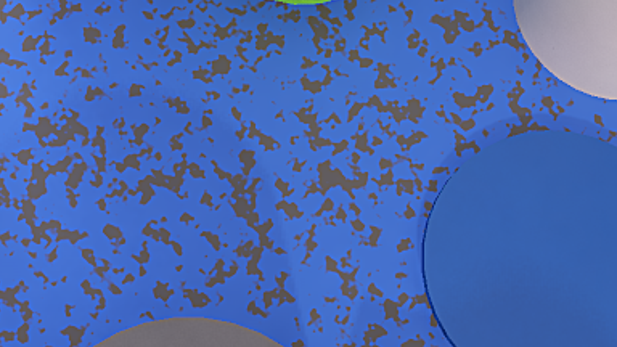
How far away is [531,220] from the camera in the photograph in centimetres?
49.0

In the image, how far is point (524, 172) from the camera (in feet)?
1.623

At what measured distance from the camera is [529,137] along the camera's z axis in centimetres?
49.8

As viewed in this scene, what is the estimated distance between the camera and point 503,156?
1.624 ft

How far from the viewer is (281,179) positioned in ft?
1.586

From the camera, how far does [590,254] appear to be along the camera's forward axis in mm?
491

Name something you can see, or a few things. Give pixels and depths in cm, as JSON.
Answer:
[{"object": "coaster", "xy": [559, 267], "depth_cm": 48.8}]

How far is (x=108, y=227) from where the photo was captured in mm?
469

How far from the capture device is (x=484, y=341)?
0.476 m

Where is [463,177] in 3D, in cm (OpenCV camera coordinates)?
(5.8, 0.2, 49.0)
